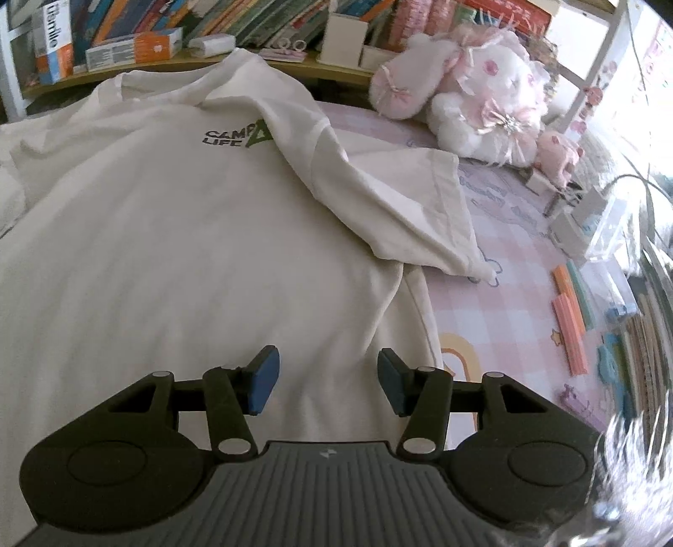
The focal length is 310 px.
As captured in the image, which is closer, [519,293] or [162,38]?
[519,293]

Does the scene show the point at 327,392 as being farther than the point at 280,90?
No

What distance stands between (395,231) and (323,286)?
6.2 cm

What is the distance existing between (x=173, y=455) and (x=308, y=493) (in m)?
0.027

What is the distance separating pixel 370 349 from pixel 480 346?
81 millimetres

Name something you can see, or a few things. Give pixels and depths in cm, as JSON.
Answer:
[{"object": "pink plush toy", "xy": [484, 101], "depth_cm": 27.2}, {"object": "pink checked mat", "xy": [505, 303], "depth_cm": 21.8}, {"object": "white T-shirt", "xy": [177, 253], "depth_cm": 18.9}]

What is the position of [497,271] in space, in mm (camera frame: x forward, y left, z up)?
(236, -142, 7)

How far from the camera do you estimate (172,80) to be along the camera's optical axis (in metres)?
0.291

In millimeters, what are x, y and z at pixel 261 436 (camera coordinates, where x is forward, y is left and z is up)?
(138, 32, -77)

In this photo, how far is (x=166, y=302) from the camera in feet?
0.553

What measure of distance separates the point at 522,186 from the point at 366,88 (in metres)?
0.254

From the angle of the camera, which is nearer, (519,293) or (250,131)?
(519,293)

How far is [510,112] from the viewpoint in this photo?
27.7 cm

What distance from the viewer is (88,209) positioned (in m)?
0.195

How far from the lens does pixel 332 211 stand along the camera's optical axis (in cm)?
21.6

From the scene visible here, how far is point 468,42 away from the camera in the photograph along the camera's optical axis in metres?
0.251

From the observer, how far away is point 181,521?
0.034 m

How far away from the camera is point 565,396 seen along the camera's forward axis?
0.570ft
